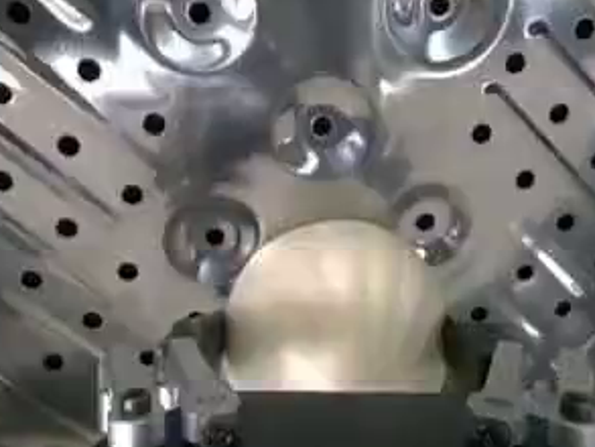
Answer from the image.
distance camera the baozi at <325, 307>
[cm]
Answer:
~20.1 centimeters
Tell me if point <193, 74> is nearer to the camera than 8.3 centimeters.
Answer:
nope
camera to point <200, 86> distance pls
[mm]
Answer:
~206 millimeters
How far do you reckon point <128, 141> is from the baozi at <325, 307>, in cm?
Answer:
~8.0 centimeters
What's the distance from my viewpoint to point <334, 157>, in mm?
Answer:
~222 millimeters
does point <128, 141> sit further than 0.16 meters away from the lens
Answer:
yep
